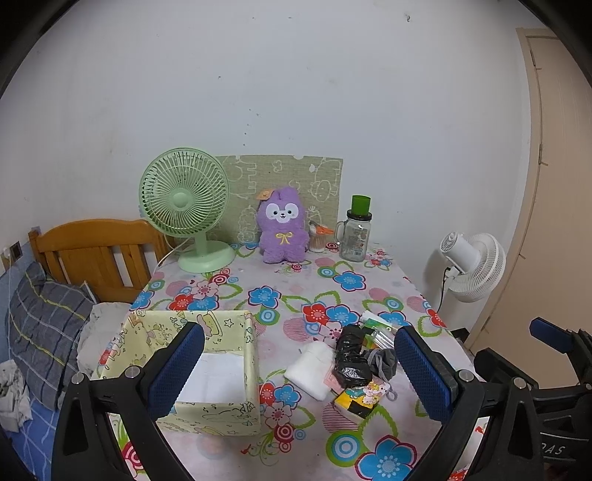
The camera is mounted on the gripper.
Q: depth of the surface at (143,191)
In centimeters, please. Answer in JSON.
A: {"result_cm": 41.3}
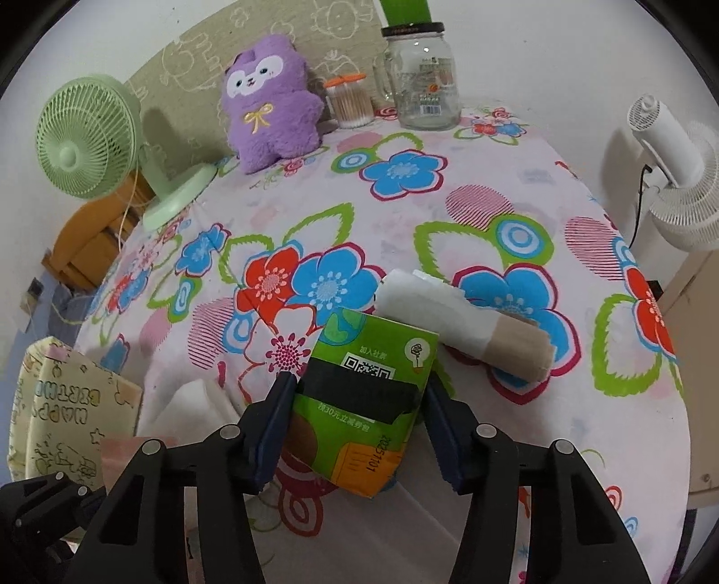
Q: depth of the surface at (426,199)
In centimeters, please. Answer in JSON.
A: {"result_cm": 20.4}
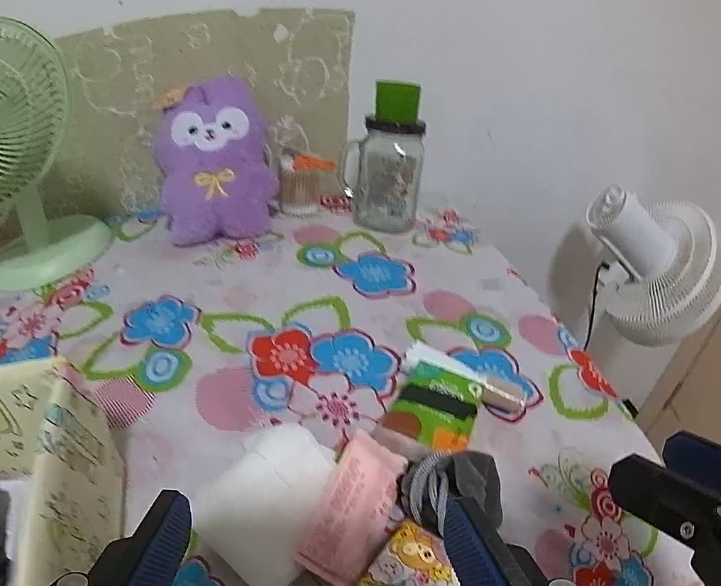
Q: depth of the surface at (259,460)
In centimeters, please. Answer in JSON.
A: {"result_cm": 22.2}
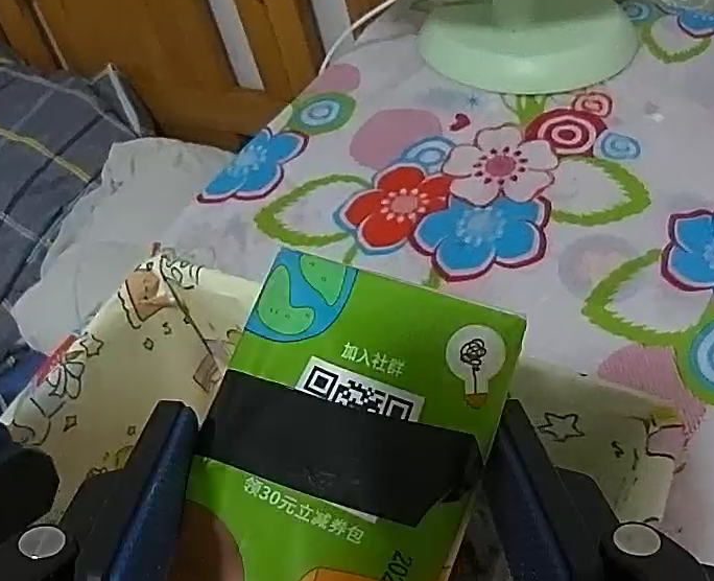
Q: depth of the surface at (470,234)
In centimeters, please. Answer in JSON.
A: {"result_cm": 34.9}
